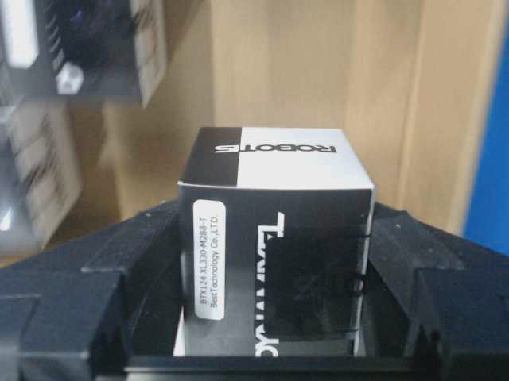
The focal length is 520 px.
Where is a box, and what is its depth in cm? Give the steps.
Pixel: (276, 202)
Opposite edges: (182, 242), (368, 242)
Size in the image = 368 - 182 = 186 px
True size ≈ 4.6 cm
Depth = focal length × true size / size in the image = 520 × 4.6 / 186 = 12.9 cm
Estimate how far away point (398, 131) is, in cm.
24.6
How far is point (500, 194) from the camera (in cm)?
25.8
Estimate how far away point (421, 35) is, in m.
0.224
